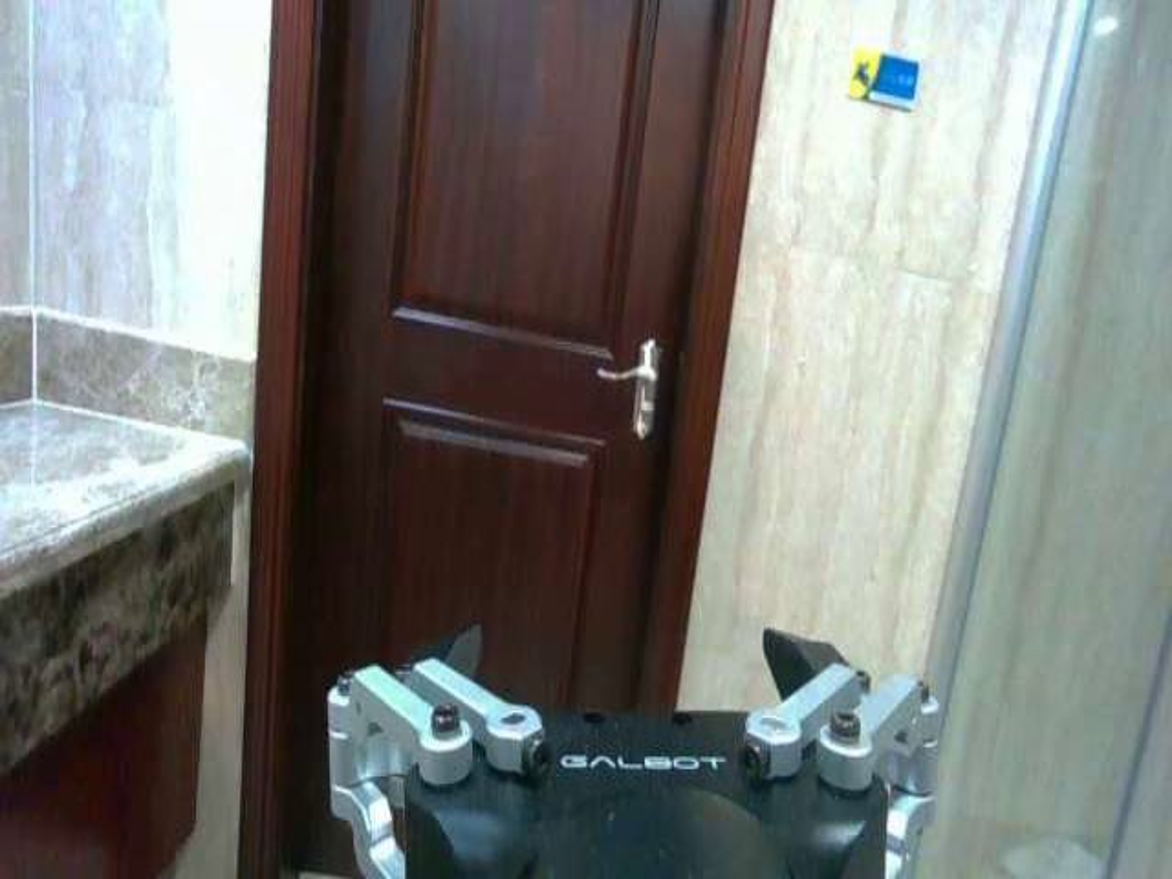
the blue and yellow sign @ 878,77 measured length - 11 centimetres
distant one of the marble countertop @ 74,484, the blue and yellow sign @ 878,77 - the blue and yellow sign
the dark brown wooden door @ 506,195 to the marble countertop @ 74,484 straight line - 71 centimetres
